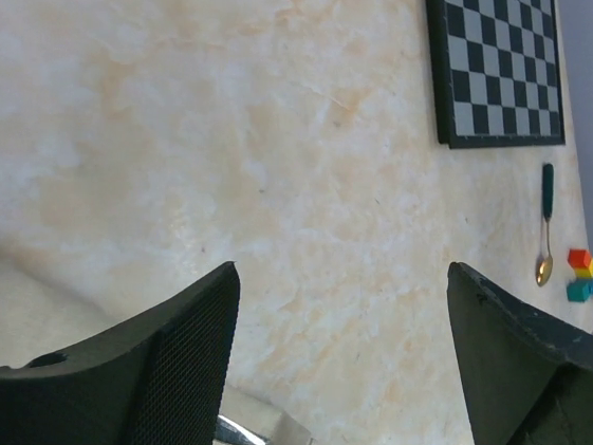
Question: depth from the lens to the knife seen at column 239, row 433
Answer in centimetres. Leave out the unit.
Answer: 31.7

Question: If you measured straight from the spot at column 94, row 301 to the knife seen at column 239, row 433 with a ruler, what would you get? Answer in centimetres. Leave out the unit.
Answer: 13.1

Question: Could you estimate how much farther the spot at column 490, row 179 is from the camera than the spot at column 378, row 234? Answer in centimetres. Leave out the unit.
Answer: 12.9

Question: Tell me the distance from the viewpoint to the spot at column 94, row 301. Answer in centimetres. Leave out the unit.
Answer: 28.2

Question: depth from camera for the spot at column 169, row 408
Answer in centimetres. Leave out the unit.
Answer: 9.3

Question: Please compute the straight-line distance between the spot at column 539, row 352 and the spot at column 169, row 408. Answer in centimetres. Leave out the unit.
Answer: 7.1

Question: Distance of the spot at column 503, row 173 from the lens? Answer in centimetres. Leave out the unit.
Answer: 58.1

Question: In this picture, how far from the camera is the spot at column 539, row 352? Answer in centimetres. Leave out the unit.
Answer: 7.6

